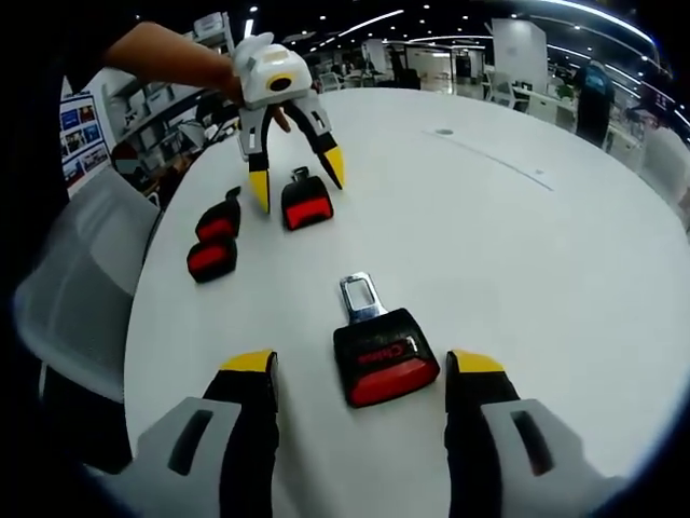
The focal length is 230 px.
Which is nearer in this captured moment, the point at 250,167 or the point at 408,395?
the point at 408,395

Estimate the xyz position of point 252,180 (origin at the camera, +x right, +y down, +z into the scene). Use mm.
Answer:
(-110, -80, 227)

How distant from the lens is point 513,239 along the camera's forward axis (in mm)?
173

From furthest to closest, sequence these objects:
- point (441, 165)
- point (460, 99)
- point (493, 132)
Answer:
point (460, 99), point (493, 132), point (441, 165)

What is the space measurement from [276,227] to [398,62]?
5.97 meters

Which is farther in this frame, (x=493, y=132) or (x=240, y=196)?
(x=493, y=132)

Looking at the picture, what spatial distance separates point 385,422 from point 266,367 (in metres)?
0.07

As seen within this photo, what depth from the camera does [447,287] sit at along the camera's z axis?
15.3 centimetres

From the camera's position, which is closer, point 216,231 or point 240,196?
point 216,231

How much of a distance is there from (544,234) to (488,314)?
123 millimetres

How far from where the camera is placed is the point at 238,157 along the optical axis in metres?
0.52

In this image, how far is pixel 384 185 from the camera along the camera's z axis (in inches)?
10.57

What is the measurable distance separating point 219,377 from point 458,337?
0.437ft

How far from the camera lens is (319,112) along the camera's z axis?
8.96 inches

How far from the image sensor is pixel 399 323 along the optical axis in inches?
4.34

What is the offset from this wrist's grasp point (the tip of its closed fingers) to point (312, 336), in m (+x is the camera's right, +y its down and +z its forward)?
(-0.031, -0.006, 0.019)

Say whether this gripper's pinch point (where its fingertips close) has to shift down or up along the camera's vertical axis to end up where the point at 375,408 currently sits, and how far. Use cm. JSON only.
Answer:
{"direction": "down", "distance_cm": 2.4}

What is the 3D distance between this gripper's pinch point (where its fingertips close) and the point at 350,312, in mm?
32

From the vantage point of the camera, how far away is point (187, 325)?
0.531ft

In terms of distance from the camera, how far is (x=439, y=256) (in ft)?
0.57

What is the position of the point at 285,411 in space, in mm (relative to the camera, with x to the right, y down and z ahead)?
(-40, 95, 108)

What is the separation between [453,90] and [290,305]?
18.708ft

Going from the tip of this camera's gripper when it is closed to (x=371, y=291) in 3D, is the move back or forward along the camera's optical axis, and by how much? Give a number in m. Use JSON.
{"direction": "forward", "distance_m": 0.030}

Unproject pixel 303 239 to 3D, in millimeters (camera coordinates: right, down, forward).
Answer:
(-47, -14, 219)

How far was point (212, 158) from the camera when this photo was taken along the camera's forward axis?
24.75 inches

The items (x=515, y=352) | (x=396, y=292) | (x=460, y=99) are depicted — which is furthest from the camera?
(x=460, y=99)

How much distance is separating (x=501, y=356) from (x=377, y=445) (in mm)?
90
